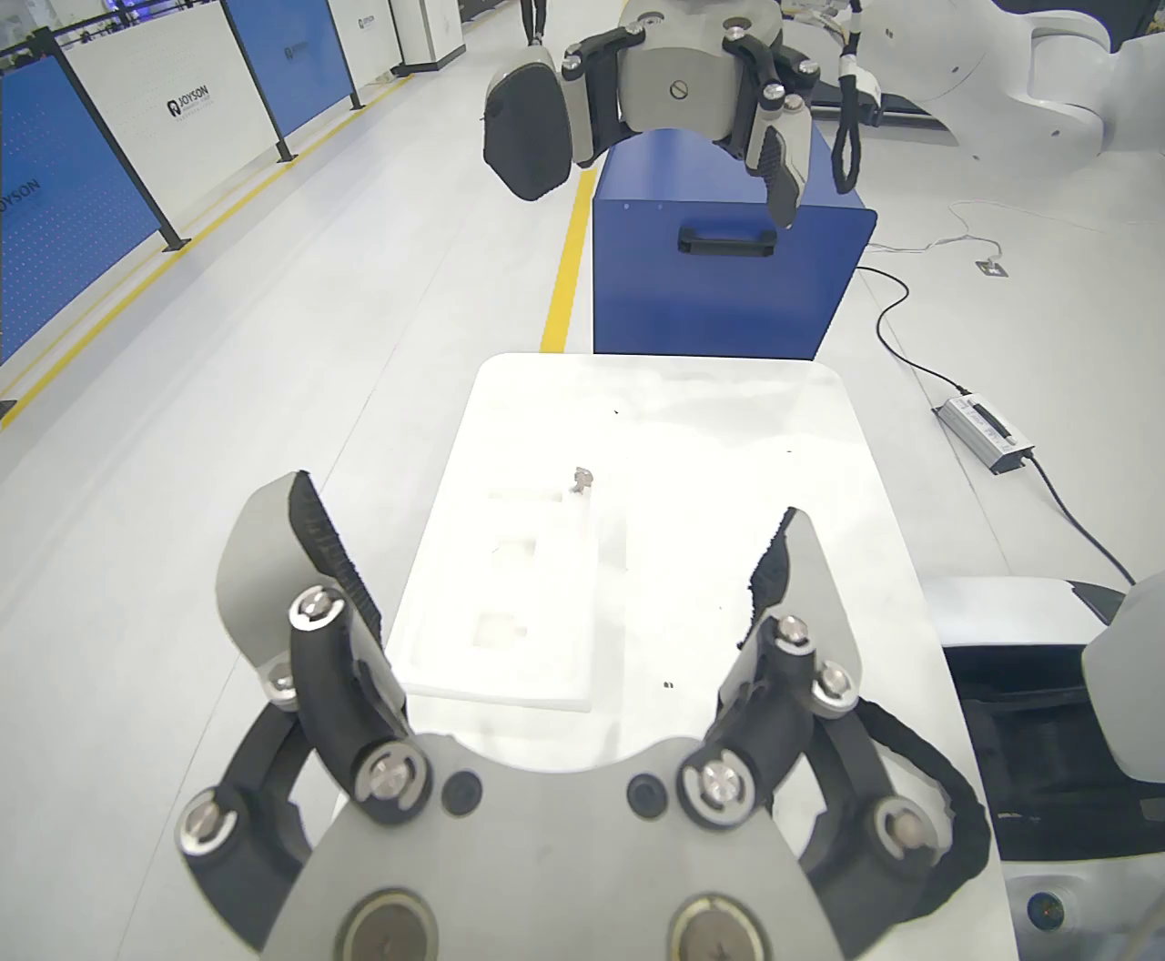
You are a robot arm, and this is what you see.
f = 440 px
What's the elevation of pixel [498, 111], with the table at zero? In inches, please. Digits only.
17
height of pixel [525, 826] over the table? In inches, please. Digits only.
16
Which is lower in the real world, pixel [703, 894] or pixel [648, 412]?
pixel [648, 412]
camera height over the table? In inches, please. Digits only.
19
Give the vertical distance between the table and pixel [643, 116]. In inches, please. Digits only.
16
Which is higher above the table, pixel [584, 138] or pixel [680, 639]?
pixel [584, 138]
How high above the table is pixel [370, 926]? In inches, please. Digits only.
16
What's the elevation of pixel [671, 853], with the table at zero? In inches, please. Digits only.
16
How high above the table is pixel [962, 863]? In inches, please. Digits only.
1
